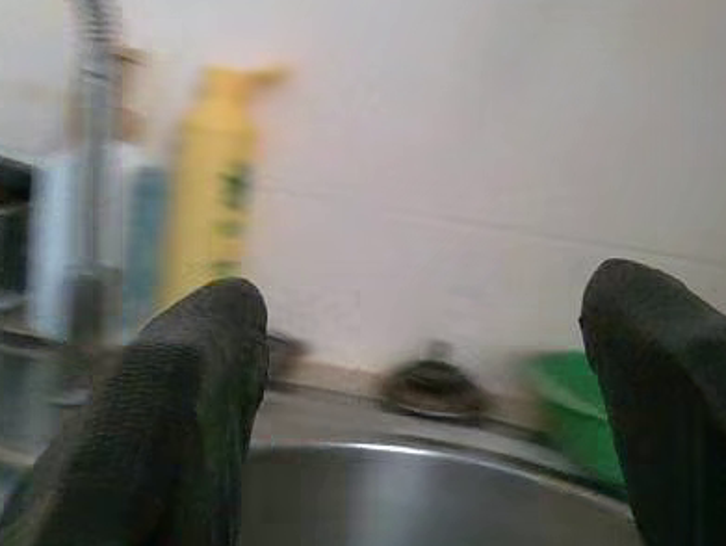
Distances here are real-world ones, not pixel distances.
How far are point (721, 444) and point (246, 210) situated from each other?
1.485ft

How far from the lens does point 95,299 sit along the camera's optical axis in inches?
16.29

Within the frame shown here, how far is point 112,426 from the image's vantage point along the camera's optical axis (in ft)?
0.208

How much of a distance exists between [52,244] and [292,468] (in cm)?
20.6

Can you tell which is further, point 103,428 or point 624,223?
point 624,223

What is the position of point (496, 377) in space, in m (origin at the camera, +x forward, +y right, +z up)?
(0.527, 0.093, -0.073)

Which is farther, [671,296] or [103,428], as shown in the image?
[671,296]

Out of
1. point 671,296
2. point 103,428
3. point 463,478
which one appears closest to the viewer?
point 103,428

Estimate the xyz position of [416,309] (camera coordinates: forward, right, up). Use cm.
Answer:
(52.3, 3.7, -2.5)

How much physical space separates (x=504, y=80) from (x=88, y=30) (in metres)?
0.258

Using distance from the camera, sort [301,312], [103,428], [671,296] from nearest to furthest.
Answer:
1. [103,428]
2. [671,296]
3. [301,312]

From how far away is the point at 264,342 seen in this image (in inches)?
4.03

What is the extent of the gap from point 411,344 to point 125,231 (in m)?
0.206

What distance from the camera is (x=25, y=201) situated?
1.605 ft

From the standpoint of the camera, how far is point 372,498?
42.2 centimetres

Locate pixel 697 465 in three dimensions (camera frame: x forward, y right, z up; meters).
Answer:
(0.068, 0.030, -0.017)

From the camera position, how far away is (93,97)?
15.48 inches

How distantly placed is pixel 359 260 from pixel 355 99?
0.359 feet

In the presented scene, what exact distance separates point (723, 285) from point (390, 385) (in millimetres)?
232

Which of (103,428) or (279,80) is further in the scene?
(279,80)

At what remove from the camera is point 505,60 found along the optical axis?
488mm

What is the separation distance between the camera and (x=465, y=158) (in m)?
0.502

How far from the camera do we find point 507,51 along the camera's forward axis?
1.598ft
